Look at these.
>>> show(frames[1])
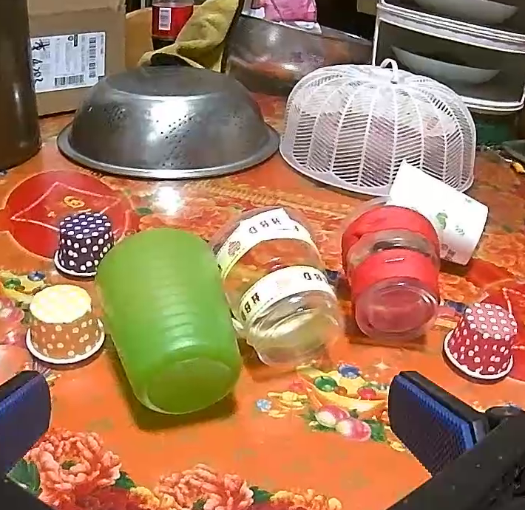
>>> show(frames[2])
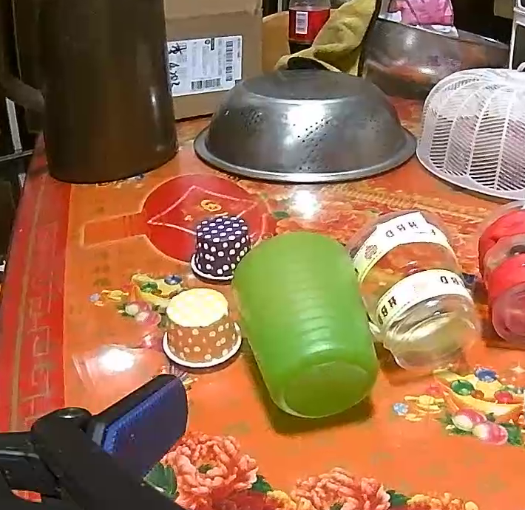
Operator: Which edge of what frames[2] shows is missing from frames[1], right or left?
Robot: left
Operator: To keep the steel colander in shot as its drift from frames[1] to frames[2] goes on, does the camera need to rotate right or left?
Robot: right
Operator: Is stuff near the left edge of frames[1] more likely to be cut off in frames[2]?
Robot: no
